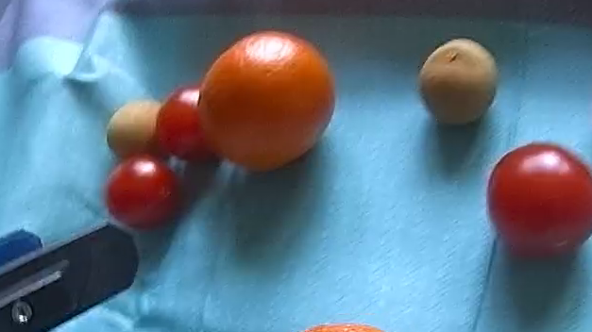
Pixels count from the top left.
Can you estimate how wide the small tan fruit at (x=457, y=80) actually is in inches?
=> 1
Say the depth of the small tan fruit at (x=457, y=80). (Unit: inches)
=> 7
